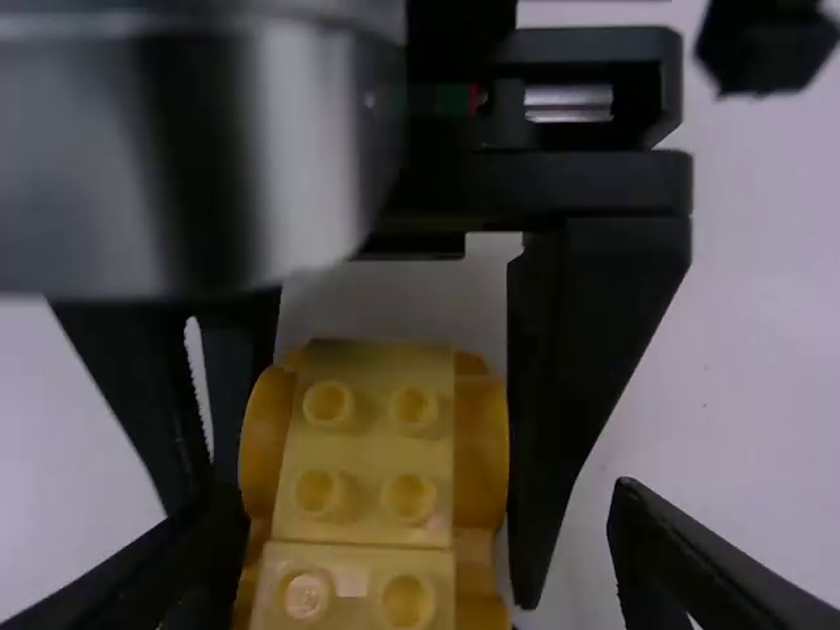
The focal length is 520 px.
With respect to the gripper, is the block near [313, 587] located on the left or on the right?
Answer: left
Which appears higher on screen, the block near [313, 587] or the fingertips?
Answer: the fingertips
